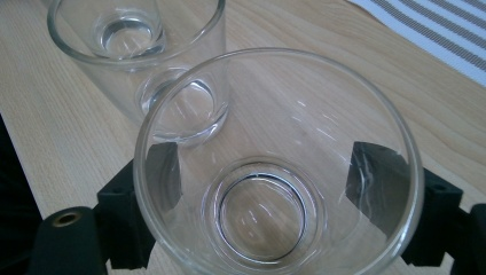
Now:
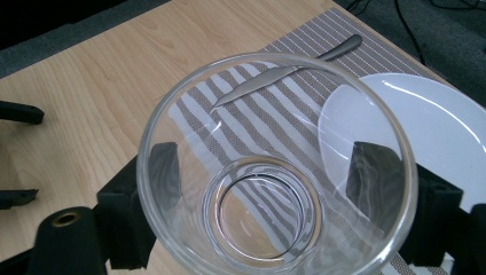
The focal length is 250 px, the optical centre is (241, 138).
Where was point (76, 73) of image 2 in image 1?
out of view
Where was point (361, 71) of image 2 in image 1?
out of view
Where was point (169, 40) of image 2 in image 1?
out of view
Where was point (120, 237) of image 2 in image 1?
on the gripper
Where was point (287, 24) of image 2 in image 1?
out of view
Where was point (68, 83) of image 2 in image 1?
out of view
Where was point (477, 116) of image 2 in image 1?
out of view
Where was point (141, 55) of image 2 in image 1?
out of view
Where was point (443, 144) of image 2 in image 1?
out of view
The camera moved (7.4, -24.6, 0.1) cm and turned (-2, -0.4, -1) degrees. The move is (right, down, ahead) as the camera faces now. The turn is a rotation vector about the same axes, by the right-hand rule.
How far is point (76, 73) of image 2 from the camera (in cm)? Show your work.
Same point in image 1: out of view, so can't triangulate
Estimated depth ≈ 32.4 cm
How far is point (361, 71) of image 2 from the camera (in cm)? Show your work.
Same point in image 1: out of view, so can't triangulate
Estimated depth ≈ 32.1 cm
